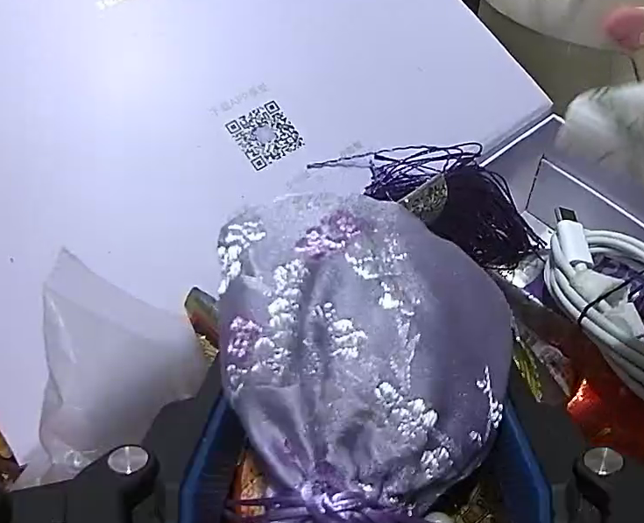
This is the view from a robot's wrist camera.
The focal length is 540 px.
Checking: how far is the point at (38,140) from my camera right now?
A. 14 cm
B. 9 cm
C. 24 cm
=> A.
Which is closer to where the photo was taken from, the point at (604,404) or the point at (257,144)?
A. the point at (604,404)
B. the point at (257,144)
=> A.
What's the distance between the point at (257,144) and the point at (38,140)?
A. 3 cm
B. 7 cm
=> B.
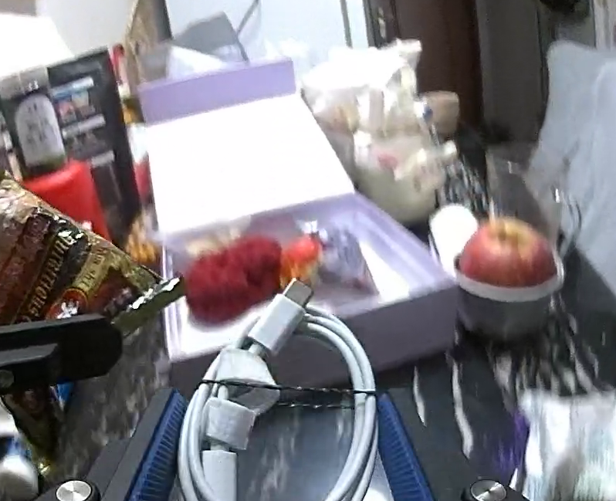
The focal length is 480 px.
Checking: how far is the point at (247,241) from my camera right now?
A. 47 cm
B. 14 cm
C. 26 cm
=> A.
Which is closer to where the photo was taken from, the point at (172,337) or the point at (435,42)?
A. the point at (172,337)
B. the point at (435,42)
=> A.
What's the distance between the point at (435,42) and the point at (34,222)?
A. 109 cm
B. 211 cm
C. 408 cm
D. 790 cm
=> C.
